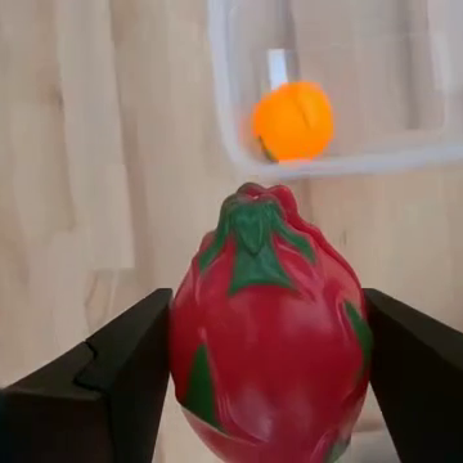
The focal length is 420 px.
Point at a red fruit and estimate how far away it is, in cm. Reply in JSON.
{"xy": [268, 340], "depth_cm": 7.6}
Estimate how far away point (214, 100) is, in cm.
31.3
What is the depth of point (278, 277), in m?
0.079
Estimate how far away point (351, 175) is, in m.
0.303
